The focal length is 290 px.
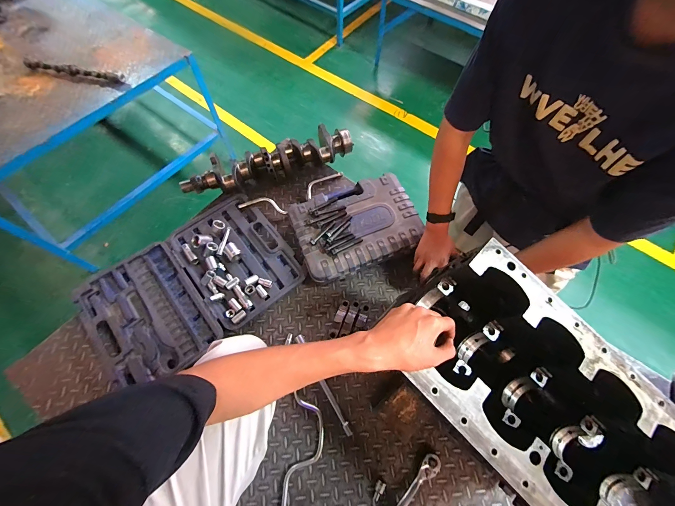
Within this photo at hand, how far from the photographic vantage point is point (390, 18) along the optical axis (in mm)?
2077

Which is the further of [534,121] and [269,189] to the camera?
[269,189]

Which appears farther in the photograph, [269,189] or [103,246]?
[103,246]

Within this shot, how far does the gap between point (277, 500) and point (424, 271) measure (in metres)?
0.643

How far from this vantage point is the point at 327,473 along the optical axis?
0.678m

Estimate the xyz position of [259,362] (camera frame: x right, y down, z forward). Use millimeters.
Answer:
(-101, 142, 373)

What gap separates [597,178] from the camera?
0.501m

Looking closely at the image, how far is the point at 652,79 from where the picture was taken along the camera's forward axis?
391mm

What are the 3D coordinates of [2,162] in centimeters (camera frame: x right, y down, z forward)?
(-120.1, -32.4, 103.0)

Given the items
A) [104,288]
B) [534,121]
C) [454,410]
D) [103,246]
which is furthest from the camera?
[103,246]

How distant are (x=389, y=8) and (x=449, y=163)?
2.038 meters

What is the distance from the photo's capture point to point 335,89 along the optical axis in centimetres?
225.5

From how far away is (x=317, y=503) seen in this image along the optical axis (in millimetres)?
653

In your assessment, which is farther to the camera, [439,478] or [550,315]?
[439,478]

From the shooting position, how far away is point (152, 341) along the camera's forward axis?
29.82 inches

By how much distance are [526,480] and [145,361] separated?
0.822 m

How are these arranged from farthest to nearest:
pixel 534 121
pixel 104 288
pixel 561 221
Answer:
pixel 104 288 > pixel 561 221 > pixel 534 121

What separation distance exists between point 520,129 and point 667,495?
0.832 metres

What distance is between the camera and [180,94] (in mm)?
2134

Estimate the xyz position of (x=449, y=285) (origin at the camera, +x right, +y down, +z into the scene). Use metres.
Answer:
(0.203, 0.059, 0.523)

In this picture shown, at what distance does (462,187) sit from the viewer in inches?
35.71

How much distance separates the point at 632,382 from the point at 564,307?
140 mm

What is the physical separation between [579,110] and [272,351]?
0.615 meters
